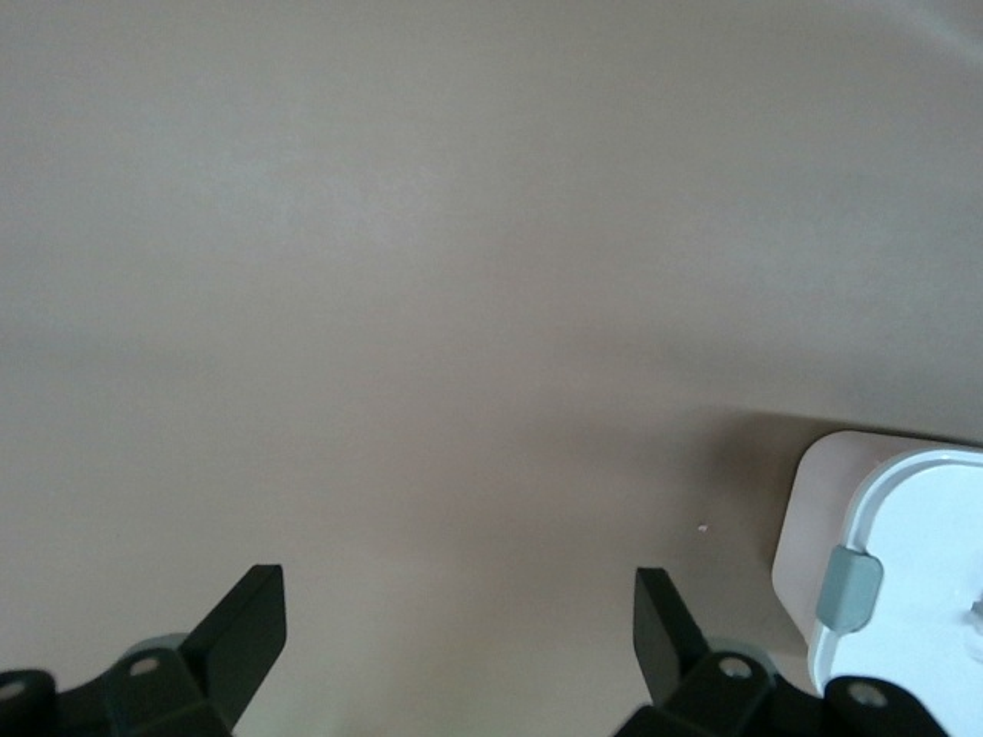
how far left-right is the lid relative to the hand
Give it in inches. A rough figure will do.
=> 13 right
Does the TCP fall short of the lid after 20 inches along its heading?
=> no
